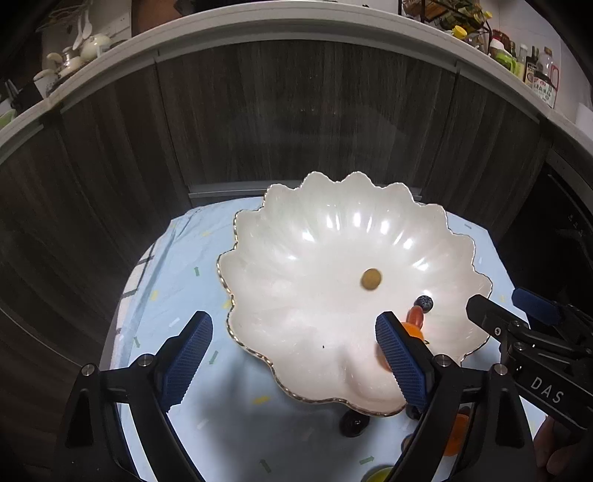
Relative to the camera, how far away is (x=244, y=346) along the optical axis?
0.150 meters

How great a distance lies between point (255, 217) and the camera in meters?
0.249

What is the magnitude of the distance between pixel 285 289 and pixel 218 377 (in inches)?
4.67

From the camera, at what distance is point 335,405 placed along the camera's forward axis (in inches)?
6.80

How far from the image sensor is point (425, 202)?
51.9 centimetres

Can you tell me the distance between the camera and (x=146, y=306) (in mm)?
228

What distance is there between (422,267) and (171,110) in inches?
20.52

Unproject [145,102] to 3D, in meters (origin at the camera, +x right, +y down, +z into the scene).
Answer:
(-0.304, -0.307, 0.318)

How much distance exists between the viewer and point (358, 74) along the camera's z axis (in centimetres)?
30.7

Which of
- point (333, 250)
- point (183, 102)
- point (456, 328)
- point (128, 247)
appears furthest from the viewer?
point (128, 247)

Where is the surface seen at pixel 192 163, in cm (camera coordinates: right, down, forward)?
(-22.6, -19.8, 44.7)

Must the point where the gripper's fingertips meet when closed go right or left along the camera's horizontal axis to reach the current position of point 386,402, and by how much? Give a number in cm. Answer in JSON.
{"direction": "right", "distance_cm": 6.9}

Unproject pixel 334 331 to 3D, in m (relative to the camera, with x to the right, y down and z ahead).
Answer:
(0.042, 0.081, 0.219)

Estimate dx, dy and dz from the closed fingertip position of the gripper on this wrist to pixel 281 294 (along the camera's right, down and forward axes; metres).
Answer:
(-0.013, 0.011, 0.114)

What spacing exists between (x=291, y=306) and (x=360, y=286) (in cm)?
8.4

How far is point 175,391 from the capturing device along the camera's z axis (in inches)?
2.44

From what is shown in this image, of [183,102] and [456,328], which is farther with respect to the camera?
[183,102]

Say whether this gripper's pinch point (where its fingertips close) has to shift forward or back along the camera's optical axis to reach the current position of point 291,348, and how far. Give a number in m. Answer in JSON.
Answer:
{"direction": "forward", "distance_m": 0.065}

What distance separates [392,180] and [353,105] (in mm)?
205

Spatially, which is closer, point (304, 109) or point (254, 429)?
point (254, 429)

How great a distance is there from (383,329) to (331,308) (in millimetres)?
142

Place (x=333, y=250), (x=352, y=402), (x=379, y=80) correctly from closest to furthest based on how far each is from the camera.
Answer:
(x=352, y=402)
(x=333, y=250)
(x=379, y=80)

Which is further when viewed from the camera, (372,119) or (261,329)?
(372,119)

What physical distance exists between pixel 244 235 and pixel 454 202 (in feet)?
1.917

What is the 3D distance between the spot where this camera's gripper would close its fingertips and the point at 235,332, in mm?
54

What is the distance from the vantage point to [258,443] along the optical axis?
0.481ft

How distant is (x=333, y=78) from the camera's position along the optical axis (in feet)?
1.043
